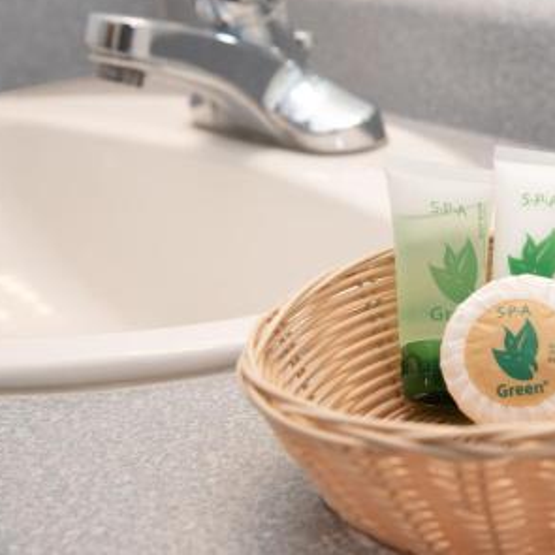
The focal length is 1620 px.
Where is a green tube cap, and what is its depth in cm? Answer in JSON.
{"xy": [424, 373], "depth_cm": 58.3}
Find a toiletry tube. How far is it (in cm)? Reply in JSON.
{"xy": [435, 258], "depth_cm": 58.7}
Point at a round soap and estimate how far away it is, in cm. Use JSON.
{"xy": [523, 352], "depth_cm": 53.1}
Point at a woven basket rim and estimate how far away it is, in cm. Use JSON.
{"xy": [525, 431], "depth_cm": 47.1}
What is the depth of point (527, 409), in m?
0.534
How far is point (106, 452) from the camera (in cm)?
59.7
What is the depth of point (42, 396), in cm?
64.0
